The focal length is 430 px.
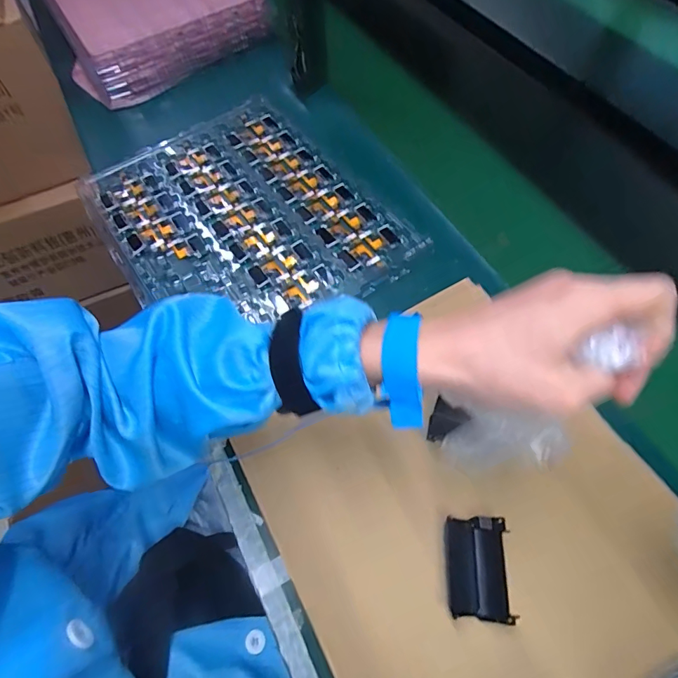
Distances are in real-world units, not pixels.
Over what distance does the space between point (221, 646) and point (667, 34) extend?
3.904 feet

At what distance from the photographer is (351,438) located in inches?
14.88

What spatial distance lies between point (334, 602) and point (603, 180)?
108.9 cm

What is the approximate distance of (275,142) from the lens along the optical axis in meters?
0.60

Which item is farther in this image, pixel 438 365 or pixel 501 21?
pixel 501 21

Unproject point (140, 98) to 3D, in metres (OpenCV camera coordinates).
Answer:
(-0.309, -0.374, 0.671)

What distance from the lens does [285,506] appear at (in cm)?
37.1

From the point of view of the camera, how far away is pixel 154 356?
0.894 feet

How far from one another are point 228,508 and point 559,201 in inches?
41.94

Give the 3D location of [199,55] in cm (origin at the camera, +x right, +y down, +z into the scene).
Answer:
(-22.0, -44.9, 68.2)

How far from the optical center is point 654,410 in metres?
0.49

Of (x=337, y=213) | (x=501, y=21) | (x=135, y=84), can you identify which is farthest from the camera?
(x=501, y=21)

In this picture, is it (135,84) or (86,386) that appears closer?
(86,386)

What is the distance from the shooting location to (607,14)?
2.715 ft

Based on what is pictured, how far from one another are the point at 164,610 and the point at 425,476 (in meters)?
0.27

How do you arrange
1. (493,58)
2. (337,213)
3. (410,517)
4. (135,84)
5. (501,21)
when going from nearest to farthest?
(410,517) < (337,213) < (135,84) < (501,21) < (493,58)

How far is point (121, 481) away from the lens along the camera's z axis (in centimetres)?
30.4

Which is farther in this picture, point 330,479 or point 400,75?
point 400,75

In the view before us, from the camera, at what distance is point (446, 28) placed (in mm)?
883

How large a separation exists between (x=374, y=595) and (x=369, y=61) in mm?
958

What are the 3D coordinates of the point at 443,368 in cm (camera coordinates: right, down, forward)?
(5.6, 1.6, 23.3)

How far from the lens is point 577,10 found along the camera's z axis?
826 millimetres

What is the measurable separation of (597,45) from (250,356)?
1036 millimetres
